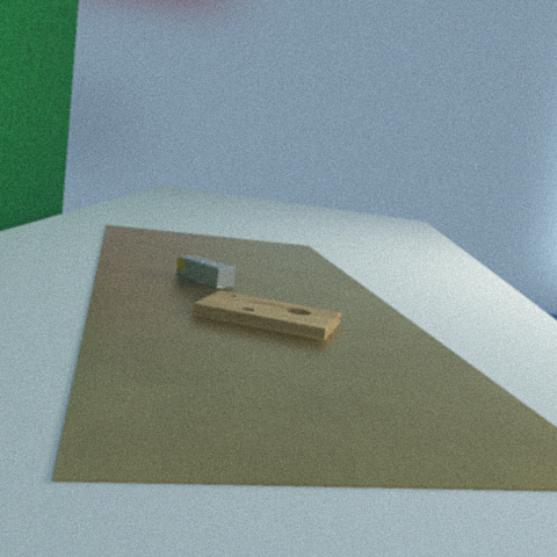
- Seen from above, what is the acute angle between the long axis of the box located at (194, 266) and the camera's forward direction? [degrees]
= 51
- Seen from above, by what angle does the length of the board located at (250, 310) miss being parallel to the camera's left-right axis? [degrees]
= 16
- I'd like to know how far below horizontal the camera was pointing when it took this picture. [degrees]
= 11
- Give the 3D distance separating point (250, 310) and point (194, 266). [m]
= 0.123
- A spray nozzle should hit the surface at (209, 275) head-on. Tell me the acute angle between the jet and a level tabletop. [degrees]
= 0
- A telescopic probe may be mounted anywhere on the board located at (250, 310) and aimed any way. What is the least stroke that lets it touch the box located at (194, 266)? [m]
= 0.042
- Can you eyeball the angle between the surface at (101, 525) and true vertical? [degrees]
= 90
